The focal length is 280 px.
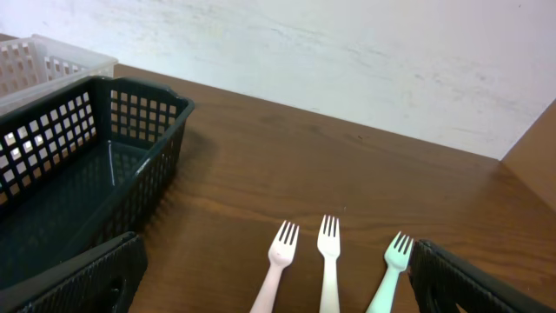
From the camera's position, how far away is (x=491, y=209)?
0.462m

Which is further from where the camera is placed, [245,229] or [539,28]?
[539,28]

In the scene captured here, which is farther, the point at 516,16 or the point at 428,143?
the point at 428,143

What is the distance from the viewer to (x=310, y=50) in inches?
21.65

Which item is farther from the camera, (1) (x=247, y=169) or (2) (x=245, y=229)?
(1) (x=247, y=169)

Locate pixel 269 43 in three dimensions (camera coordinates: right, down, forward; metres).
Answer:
(-0.011, -0.216, 0.547)

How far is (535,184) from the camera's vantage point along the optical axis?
0.565 meters

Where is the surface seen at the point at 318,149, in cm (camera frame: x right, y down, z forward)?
(7.4, -0.9, 48.7)

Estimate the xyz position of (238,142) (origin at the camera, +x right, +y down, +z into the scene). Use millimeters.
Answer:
(-58, -21, 445)

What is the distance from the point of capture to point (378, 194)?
0.421m

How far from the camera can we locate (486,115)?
0.600m

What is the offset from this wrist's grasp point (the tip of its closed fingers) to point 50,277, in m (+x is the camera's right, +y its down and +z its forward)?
(-0.051, -0.007, -0.032)

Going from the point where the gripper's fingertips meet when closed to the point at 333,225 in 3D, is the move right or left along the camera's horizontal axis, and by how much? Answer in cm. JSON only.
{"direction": "right", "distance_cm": 7.0}

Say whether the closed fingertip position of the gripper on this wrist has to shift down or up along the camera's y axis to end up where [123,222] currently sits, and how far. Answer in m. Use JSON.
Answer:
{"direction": "down", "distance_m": 0.020}

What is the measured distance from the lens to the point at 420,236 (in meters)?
0.365

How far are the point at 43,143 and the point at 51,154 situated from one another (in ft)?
0.056

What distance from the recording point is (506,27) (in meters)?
0.510

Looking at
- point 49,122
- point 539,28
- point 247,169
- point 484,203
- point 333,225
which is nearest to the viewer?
point 49,122

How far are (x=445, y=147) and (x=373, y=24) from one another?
1.058ft

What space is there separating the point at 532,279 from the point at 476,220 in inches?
3.77

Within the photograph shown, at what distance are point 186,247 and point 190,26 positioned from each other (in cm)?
43.0

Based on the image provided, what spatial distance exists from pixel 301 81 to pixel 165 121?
318 mm

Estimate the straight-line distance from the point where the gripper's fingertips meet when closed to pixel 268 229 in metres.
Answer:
0.225

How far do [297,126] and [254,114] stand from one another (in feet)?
0.283

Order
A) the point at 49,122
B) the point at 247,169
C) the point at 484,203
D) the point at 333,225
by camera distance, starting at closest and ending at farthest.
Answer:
1. the point at 49,122
2. the point at 333,225
3. the point at 247,169
4. the point at 484,203

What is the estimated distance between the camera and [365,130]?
603 mm

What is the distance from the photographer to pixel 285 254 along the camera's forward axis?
287 millimetres
